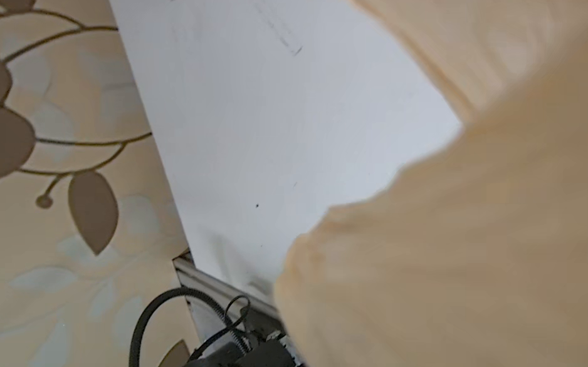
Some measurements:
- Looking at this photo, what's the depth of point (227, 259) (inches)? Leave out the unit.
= 20.7
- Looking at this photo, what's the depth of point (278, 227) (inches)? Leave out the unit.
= 16.4
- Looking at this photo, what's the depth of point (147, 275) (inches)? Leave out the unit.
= 29.8
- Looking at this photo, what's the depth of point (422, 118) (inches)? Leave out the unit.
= 9.8
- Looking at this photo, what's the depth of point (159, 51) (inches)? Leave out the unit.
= 19.3
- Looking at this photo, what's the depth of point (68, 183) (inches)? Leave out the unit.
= 27.0
